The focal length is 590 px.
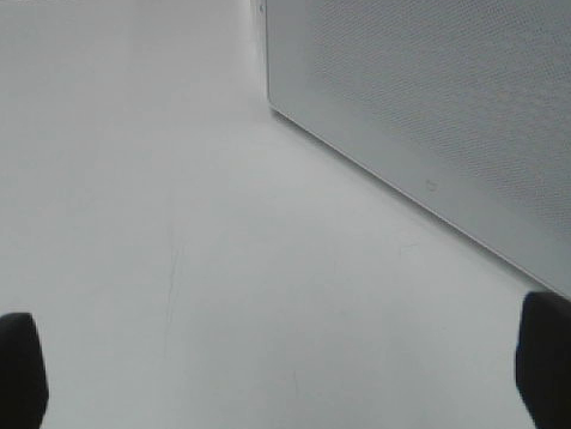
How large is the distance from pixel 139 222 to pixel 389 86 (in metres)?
0.22

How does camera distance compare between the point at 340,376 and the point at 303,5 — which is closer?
the point at 340,376

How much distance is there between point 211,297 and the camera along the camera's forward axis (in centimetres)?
41.9

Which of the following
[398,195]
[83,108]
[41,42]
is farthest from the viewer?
[41,42]

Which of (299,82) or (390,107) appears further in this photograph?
(299,82)

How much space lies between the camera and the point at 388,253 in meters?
0.44

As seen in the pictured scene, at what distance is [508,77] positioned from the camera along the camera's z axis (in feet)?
1.10

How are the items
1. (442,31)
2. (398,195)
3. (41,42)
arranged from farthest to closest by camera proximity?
(41,42) → (398,195) → (442,31)

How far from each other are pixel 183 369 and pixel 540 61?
0.917ft

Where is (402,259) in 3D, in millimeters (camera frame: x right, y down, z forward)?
(86, 33, 433)

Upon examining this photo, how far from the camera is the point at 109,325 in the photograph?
0.41 m

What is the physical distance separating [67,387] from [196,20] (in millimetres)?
420

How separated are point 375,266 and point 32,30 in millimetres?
469

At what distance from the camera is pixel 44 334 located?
1.326 ft

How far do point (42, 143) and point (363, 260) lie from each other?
306 mm

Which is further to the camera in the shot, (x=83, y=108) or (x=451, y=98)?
(x=83, y=108)

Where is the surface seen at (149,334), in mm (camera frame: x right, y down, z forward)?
(-92, 81, 402)

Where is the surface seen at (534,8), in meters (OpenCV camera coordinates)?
(0.127, -0.105, 0.302)

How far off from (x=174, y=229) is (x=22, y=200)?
0.13 metres

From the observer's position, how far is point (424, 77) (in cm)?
38.3

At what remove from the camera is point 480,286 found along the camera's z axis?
1.363ft

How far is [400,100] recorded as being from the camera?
41.1cm

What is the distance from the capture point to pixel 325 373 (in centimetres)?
38.0
